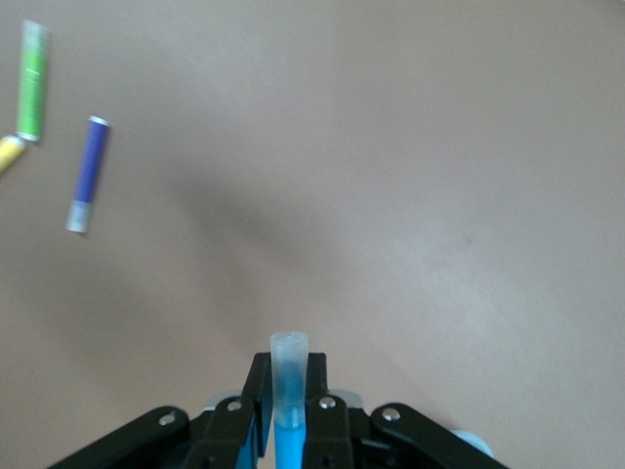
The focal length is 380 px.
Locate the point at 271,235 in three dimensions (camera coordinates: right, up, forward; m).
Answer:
(-0.048, 0.000, 0.420)

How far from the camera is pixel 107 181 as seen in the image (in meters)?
0.436

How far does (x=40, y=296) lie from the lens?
44.6 cm

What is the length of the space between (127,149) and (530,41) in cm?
45.6

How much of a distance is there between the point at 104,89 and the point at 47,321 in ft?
0.928

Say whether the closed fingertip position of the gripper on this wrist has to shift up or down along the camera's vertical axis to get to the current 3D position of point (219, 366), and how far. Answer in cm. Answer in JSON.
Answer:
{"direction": "down", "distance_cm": 8.9}

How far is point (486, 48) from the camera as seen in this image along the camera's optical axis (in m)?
0.397

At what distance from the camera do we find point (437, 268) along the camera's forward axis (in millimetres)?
406

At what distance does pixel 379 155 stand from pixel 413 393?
261mm

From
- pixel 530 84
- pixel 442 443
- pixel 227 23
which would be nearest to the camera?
pixel 442 443

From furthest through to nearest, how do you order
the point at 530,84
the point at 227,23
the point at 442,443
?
the point at 227,23 → the point at 530,84 → the point at 442,443

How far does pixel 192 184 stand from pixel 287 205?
4.38 inches

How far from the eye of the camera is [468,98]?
1.310 ft

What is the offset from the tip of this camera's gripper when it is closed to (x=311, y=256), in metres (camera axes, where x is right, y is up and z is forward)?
(0.007, 0.037, 0.253)

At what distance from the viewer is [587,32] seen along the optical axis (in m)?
0.388

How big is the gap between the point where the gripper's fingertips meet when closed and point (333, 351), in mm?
264

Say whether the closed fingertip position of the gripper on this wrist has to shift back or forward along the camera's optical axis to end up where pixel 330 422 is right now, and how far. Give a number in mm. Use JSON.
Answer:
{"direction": "back", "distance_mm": 57}

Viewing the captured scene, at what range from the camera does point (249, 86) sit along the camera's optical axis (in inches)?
16.52

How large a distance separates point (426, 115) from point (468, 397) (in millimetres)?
306

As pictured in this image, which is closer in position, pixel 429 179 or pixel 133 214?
pixel 429 179

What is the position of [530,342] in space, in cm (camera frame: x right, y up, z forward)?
(22.9, -11.3, 39.8)

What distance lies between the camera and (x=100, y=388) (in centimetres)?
44.1

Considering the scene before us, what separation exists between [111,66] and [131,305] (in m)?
0.277

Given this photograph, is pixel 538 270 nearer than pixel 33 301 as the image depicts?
Yes

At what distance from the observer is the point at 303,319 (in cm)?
41.9

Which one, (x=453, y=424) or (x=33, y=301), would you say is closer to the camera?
(x=453, y=424)

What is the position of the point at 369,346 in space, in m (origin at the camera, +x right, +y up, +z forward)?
(0.060, -0.121, 0.413)
